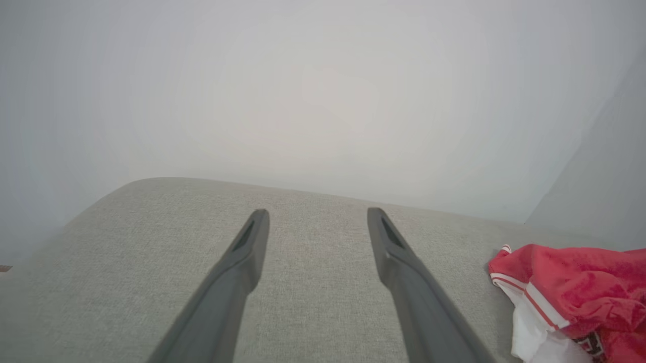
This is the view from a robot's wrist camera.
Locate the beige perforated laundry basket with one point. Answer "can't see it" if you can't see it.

can't see it

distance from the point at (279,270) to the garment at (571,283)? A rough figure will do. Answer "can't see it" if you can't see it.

297 mm.

